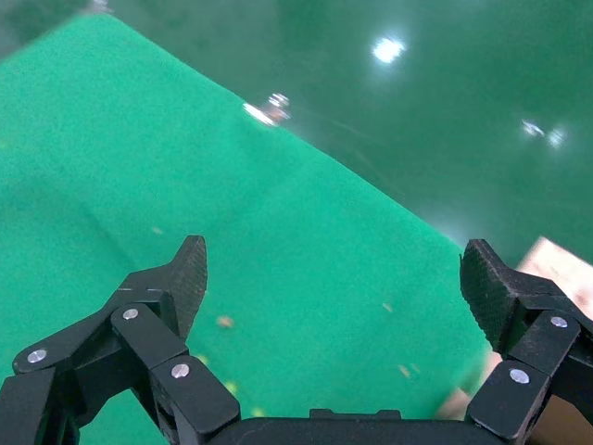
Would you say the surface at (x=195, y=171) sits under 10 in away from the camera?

no

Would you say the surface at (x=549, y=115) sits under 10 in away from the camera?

no

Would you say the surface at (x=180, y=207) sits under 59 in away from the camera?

yes

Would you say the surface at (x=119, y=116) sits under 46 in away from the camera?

yes

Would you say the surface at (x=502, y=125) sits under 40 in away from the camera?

yes

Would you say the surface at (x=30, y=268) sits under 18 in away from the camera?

no

